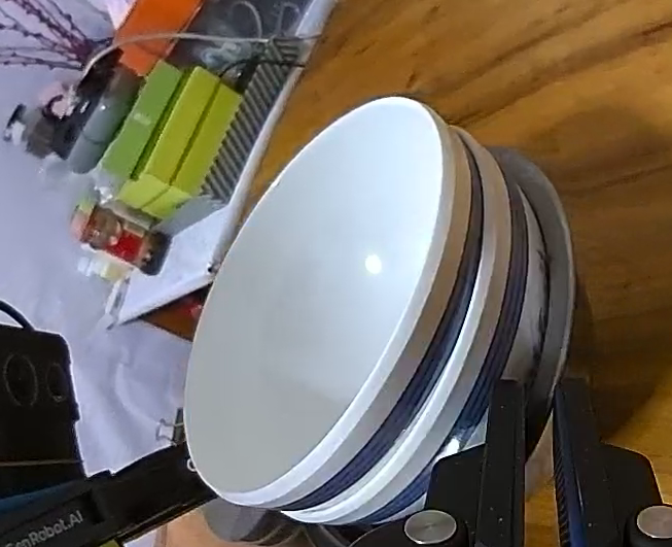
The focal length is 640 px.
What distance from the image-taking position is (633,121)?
0.216m

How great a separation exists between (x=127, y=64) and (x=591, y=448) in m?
0.868

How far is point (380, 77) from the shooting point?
46.5 cm

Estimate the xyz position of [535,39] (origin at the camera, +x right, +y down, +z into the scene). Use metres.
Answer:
(0.099, -0.122, 0.300)

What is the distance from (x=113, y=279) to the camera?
1.250m

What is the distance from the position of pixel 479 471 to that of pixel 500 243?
4.6 cm

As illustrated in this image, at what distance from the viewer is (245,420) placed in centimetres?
17.1

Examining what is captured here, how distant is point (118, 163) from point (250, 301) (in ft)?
2.068

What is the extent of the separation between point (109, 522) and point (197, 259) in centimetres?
58.4

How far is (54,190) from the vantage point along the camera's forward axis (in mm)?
1262

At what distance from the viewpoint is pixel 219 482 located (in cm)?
15.0

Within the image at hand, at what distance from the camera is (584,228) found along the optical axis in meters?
0.219

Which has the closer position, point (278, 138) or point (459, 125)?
point (459, 125)

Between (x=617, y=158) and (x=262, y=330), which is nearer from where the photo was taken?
(x=262, y=330)

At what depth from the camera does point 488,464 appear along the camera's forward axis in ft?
0.299

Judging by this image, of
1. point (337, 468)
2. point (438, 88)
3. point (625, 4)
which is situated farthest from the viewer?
point (438, 88)

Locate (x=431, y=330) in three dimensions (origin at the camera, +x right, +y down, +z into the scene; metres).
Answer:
(0.017, 0.010, 0.114)
